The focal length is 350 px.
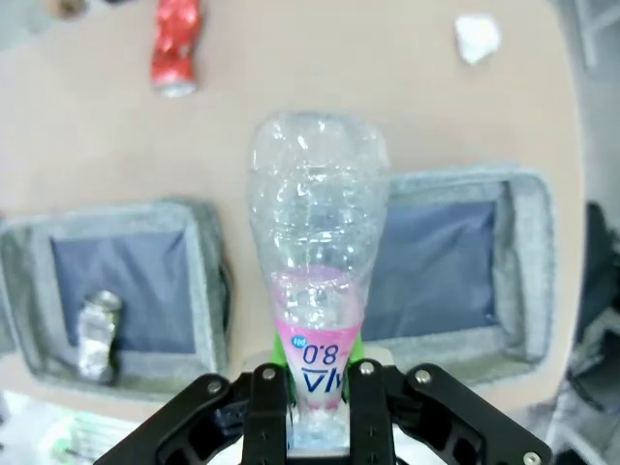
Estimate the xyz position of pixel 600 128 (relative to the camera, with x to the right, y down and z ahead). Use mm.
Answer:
(1367, -529, 1183)

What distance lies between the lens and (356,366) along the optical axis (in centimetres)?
10.6

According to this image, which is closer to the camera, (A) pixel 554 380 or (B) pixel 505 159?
(B) pixel 505 159

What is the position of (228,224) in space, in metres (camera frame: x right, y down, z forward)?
(-0.089, -0.019, 0.393)

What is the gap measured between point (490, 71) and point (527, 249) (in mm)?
223

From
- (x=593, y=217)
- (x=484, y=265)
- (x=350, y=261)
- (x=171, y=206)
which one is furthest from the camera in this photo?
(x=593, y=217)

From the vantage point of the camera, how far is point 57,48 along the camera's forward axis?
1.197ft

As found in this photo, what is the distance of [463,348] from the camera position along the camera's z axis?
1.291 feet

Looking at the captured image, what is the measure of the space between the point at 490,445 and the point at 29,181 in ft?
1.846

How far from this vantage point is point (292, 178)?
110 mm

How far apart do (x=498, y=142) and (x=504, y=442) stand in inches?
15.52

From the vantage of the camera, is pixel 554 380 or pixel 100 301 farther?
pixel 554 380

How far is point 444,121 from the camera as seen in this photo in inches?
14.72

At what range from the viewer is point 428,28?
35.8cm

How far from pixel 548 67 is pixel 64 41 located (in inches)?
26.73

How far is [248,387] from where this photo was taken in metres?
0.102

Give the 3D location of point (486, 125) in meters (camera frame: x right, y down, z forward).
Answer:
(0.215, -0.139, 0.373)

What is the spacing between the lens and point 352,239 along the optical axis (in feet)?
0.356

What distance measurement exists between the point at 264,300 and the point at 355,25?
0.340 meters

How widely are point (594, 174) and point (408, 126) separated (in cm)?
147.5

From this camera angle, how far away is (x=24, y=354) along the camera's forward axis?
341 millimetres

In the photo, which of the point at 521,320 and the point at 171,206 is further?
the point at 521,320

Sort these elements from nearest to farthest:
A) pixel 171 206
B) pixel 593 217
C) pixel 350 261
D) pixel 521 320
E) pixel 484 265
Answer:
pixel 350 261
pixel 171 206
pixel 521 320
pixel 484 265
pixel 593 217
